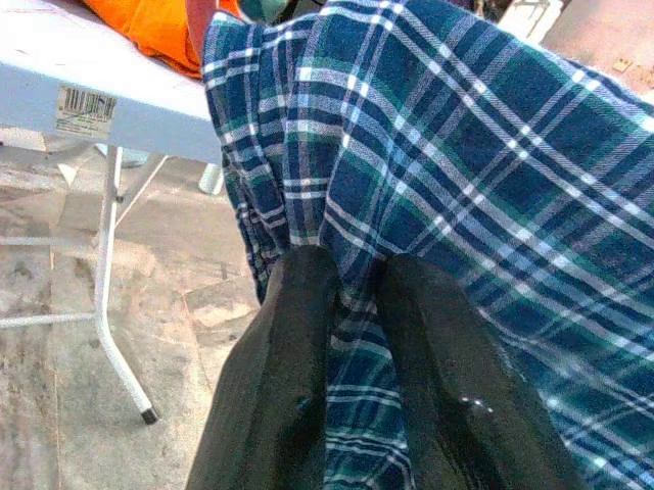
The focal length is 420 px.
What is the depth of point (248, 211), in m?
0.117
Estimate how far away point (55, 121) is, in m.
0.287
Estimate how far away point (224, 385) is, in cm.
6.3
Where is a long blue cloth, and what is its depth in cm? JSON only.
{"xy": [386, 128], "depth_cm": 9.4}
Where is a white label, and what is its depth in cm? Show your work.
Pixel: (85, 111)
Edge pixels: (79, 134), (88, 91)
Size in the image = √((88 − 79)² + (134 − 91)²) = 44 px
True size ≈ 3.2 cm
Distance from the camera = focal length × true size / size in the image = 420 × 3.2 / 44 = 30.5 cm
